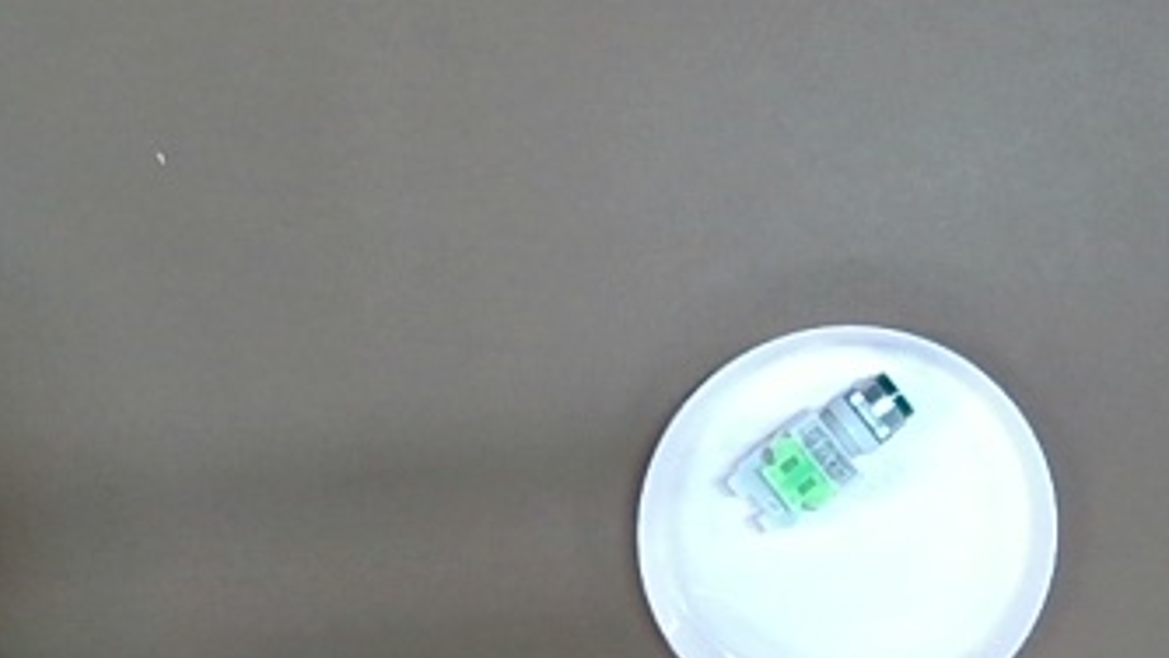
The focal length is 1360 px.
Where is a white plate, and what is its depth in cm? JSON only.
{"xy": [859, 624], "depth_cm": 61.7}
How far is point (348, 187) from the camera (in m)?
0.60
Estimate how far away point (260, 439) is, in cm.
61.2
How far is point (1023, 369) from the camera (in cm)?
60.2
